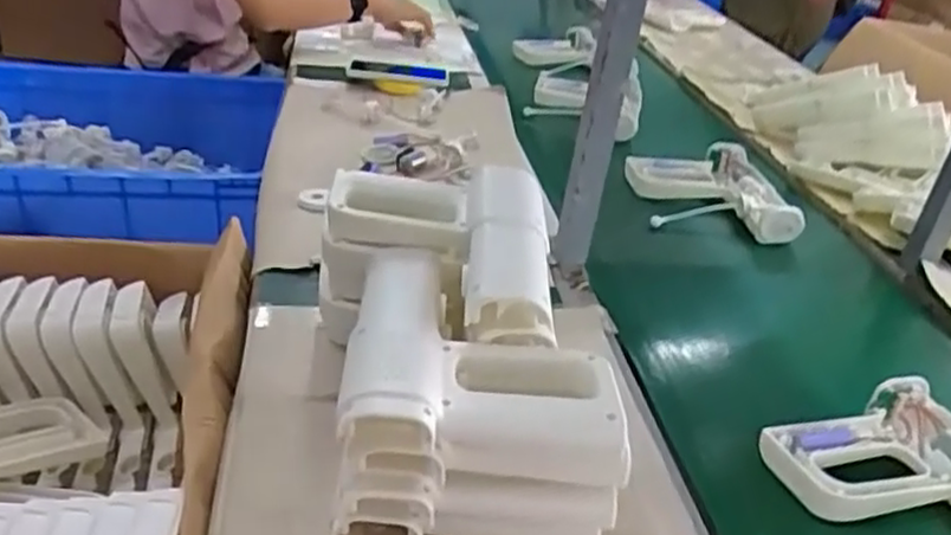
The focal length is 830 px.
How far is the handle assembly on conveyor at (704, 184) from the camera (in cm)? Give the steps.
Opposite edges: (629, 185), (803, 213)
Real size ~ 24.2 cm
Size in pixels = sqrt((803 - 629)**2 + (213 - 185)**2) = 176 px
Depth = focal length * real size / size in pixels = 830 * 24.2 / 176 = 114.1 cm
